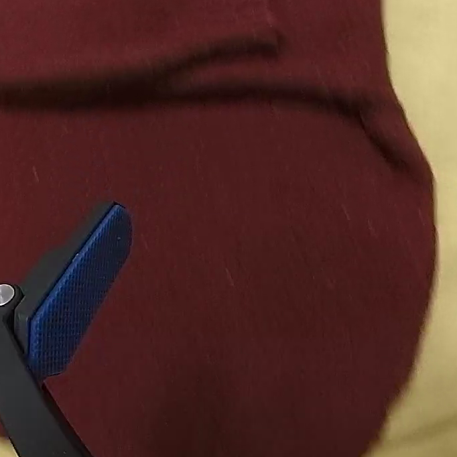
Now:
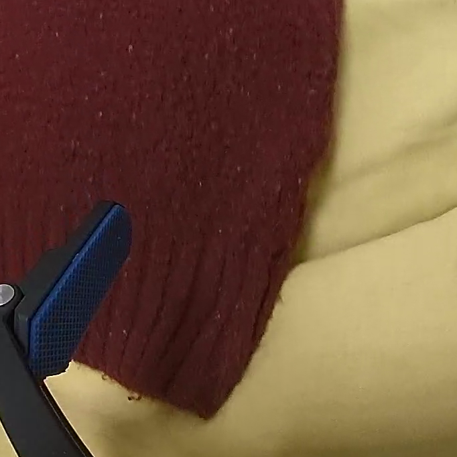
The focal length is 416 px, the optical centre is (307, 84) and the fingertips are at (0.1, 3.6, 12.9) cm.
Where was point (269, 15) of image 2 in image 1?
[369, 277]
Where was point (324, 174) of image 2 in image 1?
[402, 397]
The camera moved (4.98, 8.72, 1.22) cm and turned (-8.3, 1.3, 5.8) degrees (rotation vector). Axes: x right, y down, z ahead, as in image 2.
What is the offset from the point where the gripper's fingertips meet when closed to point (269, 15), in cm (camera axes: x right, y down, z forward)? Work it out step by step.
Match in image 1: (369, 277)
Lens distortion: large, but it has little effect on this depth
Without the rotation = (369, 277) rotated by (8.3, -1.3, -5.8) degrees = (372, 201)
Parallax in y = 201 - 15 = 186 px
Pixels from centre = 201 - 84 = 117 px
Depth = (focal length * move down - pixels from centre * move ahead) / parallax = (416 * 8.72 - 117 * 1.22) / 186 = (3627.52 - 142.74) / 186 = 3484.78 / 186 = 18.7 cm
Right of the camera = (x - centre x) * depth / focal length = (269 - 307) * 18.7 / 416 = -1.7 cm
Down from the camera = (y - centre y) * depth / focal length = (15 - 84) * 18.7 / 416 = -3.1 cm
From the fingertips = (right, down, depth) - fingertips = (-1.7, -3.1, 18.7) - (0.1, 3.6, 12.9) = (-1.8, -6.7, 5.8) cm
Between the fingers? no
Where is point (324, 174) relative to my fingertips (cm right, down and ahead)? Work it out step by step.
Match in image 1: (402, 397)
Lens distortion: too large to triangulate
Depth by eye: about 16.5 cm
Right of the camera = (x - centre x) * depth / focal length = (324 - 307) * 16.5 / 416 = 0.7 cm
Down from the camera = (y - centre y) * depth / focal length = (174 - 84) * 16.5 / 416 = 3.6 cm
From the fingertips = (right, down, depth) - fingertips = (0.7, 3.6, 16.5) - (0.1, 3.6, 12.9) = (0.6, 0.0, 3.6) cm
Between the fingers? no
